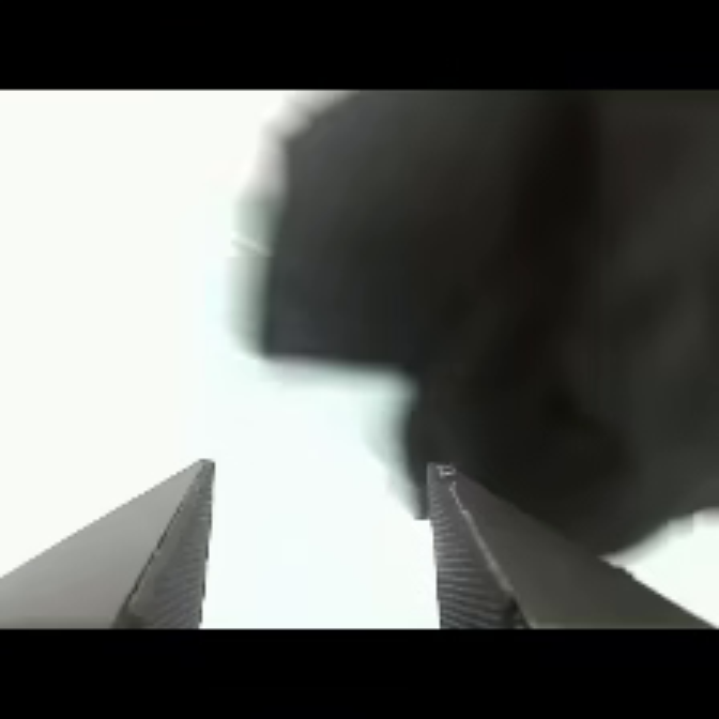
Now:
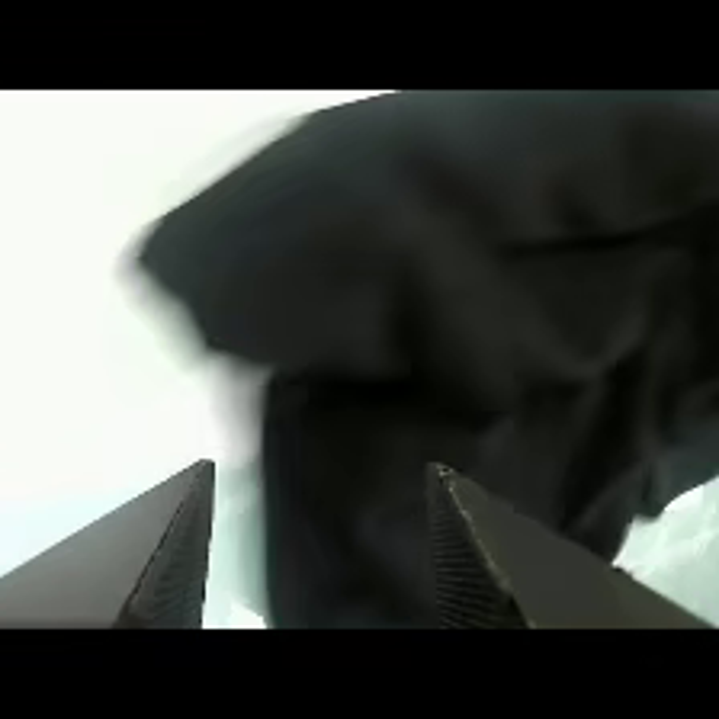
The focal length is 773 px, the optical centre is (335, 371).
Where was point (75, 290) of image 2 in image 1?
out of view
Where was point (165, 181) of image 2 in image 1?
out of view
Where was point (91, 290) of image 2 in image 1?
out of view
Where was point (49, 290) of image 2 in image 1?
out of view
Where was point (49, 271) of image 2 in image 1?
out of view
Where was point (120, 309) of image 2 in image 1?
out of view
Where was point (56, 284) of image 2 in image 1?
out of view
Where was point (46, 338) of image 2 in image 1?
out of view
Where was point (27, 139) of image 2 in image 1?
out of view
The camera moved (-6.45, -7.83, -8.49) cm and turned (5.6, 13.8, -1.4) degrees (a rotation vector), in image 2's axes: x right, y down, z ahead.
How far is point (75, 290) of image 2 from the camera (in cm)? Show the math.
Same point in image 1: out of view, so can't triangulate
Depth by eye: about 28.9 cm
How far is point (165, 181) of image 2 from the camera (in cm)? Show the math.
Same point in image 1: out of view, so can't triangulate
Depth by eye: about 30.4 cm
